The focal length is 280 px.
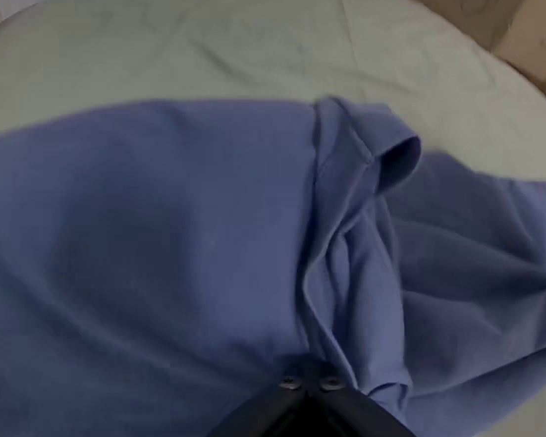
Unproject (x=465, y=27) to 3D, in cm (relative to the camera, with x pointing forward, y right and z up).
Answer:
(49.2, 45.9, 50.5)

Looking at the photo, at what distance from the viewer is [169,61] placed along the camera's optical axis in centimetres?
18.5

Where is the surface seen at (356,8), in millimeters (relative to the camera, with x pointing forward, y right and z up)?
(297, 99, 283)

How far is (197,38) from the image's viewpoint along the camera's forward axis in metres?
0.194

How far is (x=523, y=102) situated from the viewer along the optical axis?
0.258m

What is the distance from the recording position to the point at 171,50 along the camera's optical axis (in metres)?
0.186

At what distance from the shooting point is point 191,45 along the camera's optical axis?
0.625ft

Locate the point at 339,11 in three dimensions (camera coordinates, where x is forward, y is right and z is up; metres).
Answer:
(0.272, 0.069, 0.249)

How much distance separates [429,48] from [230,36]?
0.232m

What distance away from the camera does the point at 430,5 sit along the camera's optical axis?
1.517 ft

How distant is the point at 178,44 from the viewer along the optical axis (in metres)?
0.188

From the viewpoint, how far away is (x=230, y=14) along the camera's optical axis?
0.227m

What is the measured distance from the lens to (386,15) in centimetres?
30.6
